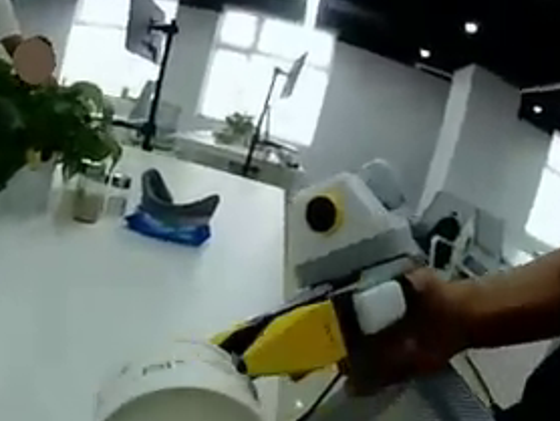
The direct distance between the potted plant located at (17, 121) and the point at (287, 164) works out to 3.0 m.
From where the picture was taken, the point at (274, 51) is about 5.5 m away.
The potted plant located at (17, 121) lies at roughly 0.6 m from the camera.
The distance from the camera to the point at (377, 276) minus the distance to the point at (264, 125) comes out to -3.1 m.
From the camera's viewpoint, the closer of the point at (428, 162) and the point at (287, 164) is the point at (287, 164).
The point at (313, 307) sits 0.2 m from the camera.
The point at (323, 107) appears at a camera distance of 5.5 m.
